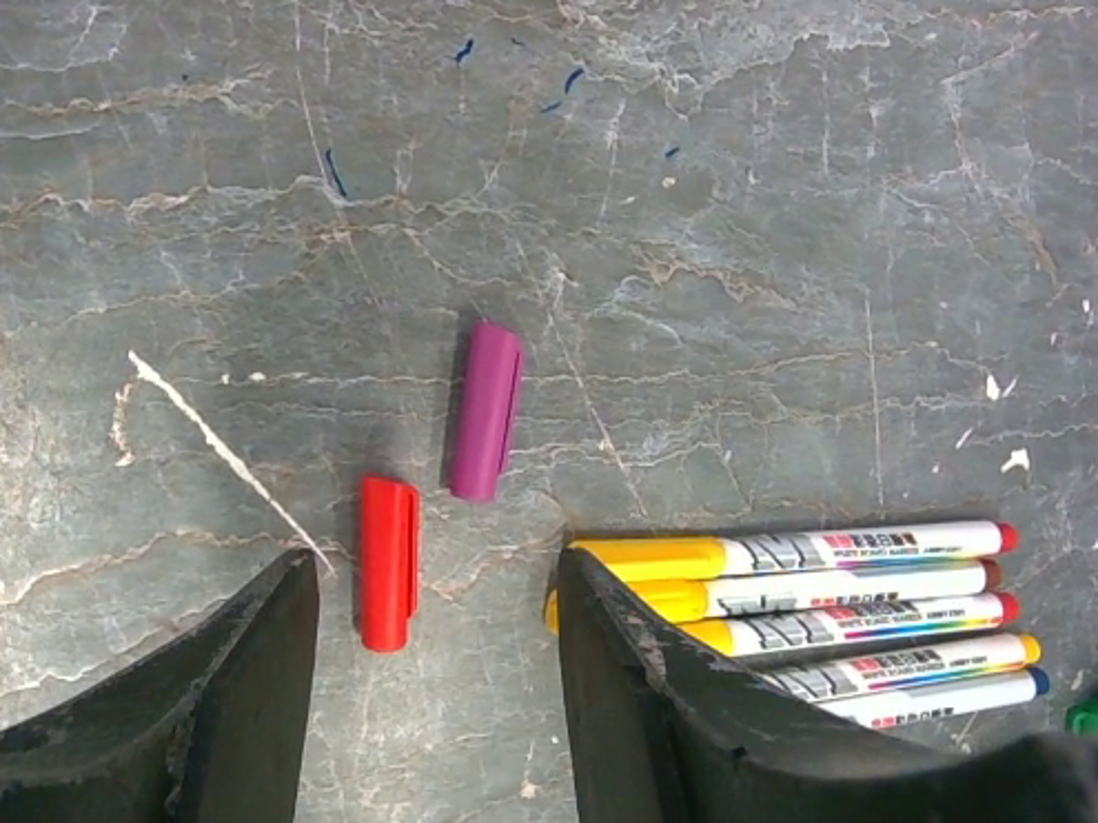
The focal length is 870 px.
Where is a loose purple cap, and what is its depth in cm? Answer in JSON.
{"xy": [484, 382], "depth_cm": 20.3}
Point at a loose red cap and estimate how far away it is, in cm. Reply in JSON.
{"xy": [387, 562], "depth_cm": 20.0}
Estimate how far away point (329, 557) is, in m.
0.21
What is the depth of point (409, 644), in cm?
21.5
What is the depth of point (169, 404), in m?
0.19
